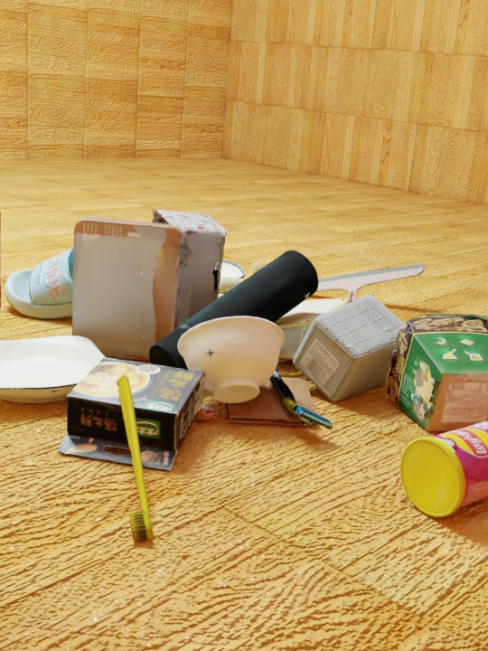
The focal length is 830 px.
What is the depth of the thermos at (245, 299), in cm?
104.2
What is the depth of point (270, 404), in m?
0.936
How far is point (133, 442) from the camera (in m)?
0.715
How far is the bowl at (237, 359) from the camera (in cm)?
90.0
